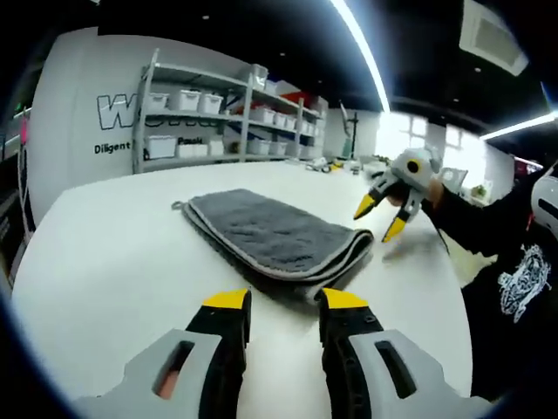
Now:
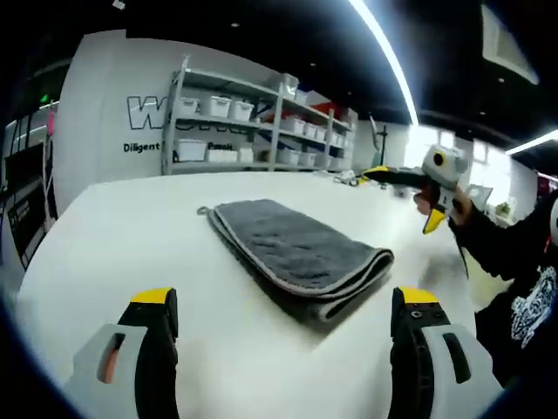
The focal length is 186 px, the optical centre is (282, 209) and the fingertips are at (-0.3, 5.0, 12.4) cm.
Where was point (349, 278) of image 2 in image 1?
[331, 259]
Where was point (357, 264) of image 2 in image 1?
[338, 245]
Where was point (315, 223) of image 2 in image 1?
[292, 210]
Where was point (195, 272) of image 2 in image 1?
[176, 267]
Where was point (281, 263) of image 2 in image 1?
[261, 249]
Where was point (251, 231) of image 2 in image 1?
[228, 221]
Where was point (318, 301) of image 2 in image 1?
[304, 284]
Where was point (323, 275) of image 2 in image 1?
[306, 258]
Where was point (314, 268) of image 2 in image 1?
[295, 252]
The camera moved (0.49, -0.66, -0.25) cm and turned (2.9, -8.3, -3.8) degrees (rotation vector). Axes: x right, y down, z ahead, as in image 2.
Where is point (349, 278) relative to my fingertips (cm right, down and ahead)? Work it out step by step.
Match in image 1: (331, 259)
Lens distortion: small
Corrected for the turn = (331, 259) rotated by (-2.9, 8.3, 3.8) degrees = (358, 276)
Parallax in x = 358 - 349 = 9 px, too small to triangulate
Estimated depth ≈ 19.1 cm
Right of the camera ≈ 7.6 cm
Down from the camera ≈ 7.8 cm
Offset = (right, down, depth) - fingertips = (7.6, 7.8, 19.1) - (-0.3, 5.0, 12.4) = (7.9, 2.8, 6.7) cm
Would closing now pinch that exact spot? no
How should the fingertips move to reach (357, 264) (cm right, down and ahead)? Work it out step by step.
Match in image 1: (338, 245)
Lens distortion: too large to triangulate
Estimated depth ≈ 21.9 cm
Right of the camera ≈ 9.8 cm
Down from the camera ≈ 7.1 cm
Offset = (right, down, depth) - fingertips = (9.8, 7.1, 21.9) - (-0.3, 5.0, 12.4) = (10.1, 2.1, 9.5) cm
Would closing now pinch that exact spot? no
